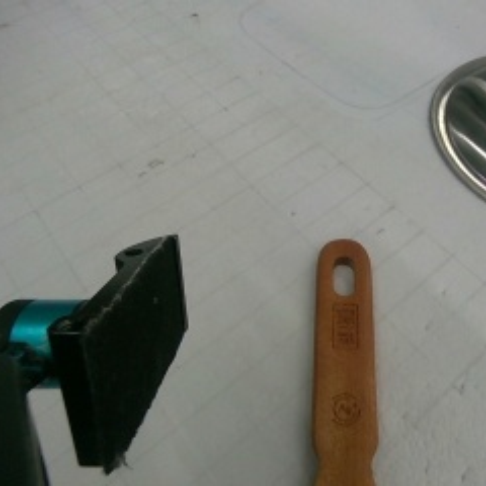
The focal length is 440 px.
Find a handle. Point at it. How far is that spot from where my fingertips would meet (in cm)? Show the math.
Where the fingertips would meet: pixel (340, 268), depth ≈ 11.2 cm
Handle: pixel (345, 391), depth ≈ 16.9 cm
Ahead = object depth − fingertip depth = 16.9 − 11.2 = 5.7 cm
Right of the fingertips ≈ 0.6 cm
Down from the fingertips ≈ 5.1 cm
Total distance = √(ahead² + right² + down²) = √(5.7² + 0.6² + 5.1²) = 7.7 cm
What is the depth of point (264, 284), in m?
0.204
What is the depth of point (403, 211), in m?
0.228
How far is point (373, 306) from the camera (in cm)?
19.9
